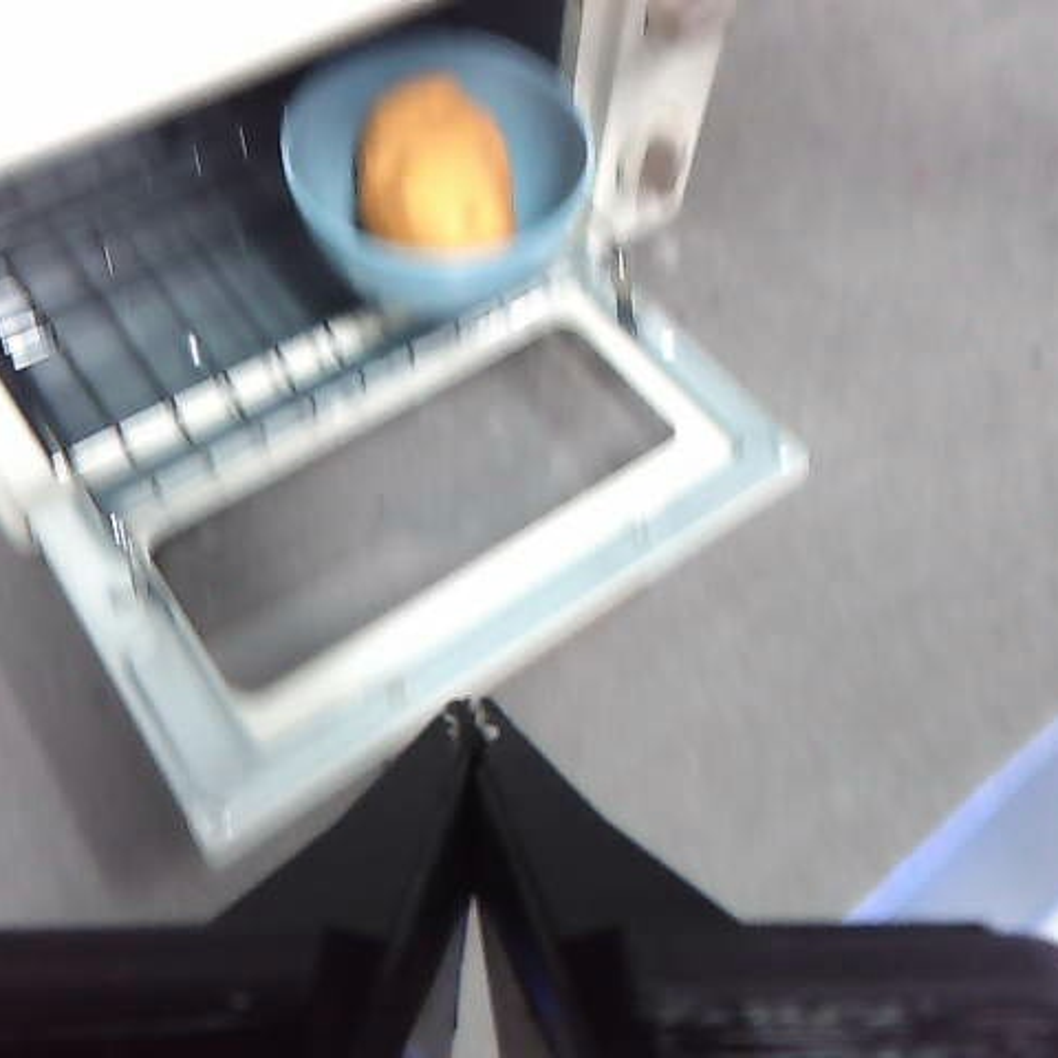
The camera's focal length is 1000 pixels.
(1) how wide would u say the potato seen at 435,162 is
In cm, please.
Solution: 6.3 cm.
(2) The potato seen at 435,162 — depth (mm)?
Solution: 400 mm.
